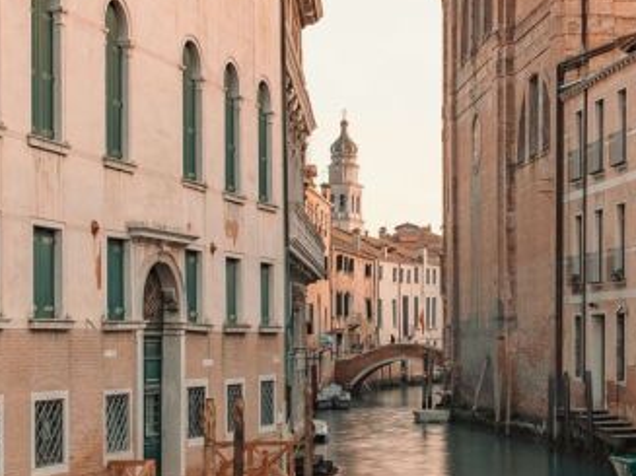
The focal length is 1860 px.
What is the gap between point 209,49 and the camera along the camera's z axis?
21.7m

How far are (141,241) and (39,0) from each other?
3.14 meters

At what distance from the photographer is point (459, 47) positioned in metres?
54.8

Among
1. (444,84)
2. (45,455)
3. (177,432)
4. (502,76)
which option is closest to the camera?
(45,455)

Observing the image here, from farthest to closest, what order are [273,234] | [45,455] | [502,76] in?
1. [502,76]
2. [273,234]
3. [45,455]

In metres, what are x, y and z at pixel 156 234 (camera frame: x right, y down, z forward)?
(-1.66, -0.04, 19.46)

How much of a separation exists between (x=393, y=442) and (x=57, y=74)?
2859cm

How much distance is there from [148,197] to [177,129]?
3.99 ft

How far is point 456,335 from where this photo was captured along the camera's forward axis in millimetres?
54797

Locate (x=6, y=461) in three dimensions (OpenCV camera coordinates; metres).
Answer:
(-2.60, 1.87, 16.03)

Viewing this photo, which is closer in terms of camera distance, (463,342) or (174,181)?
(174,181)

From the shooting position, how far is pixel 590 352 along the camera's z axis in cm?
3891

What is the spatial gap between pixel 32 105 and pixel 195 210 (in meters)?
4.61

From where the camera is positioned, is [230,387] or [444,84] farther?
[444,84]

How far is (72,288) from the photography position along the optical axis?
1756cm

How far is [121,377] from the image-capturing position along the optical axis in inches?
740

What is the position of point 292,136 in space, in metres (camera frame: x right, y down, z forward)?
(-0.46, -1.86, 34.23)

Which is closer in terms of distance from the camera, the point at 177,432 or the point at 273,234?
the point at 177,432

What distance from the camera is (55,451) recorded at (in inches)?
675

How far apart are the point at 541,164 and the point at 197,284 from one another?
22681mm

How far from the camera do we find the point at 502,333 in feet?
152

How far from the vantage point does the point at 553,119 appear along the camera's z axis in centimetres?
4164

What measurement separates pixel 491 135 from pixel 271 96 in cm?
2453
